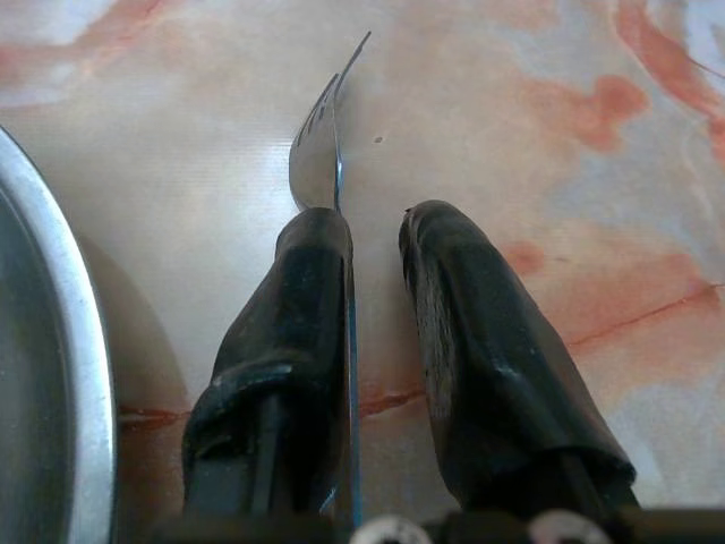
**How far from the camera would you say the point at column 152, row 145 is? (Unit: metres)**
0.126

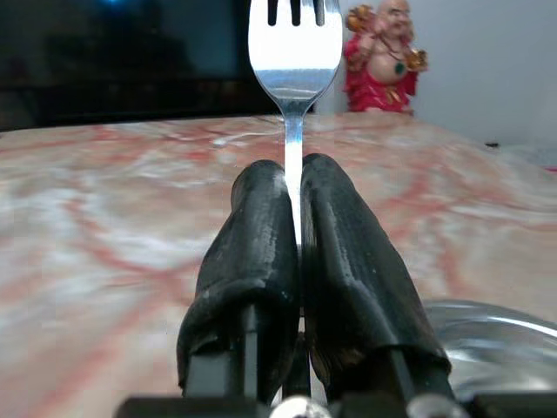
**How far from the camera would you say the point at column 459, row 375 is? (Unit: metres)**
0.177

